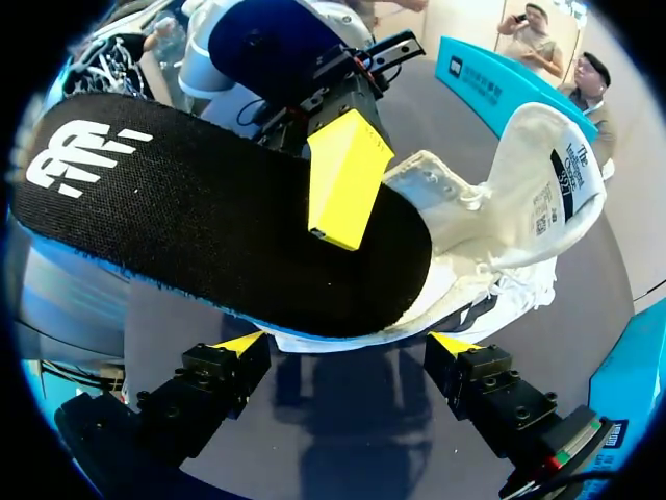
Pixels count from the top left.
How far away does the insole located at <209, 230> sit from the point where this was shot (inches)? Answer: Close to 2.0 inches.
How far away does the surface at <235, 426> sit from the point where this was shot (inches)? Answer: Close to 5.5 inches.
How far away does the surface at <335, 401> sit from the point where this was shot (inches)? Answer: Close to 6.1 inches.
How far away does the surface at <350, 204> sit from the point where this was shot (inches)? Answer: Close to 2.4 inches.
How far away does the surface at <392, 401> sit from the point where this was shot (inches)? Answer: Close to 6.0 inches.
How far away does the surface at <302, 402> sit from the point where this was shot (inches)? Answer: Close to 6.1 inches.
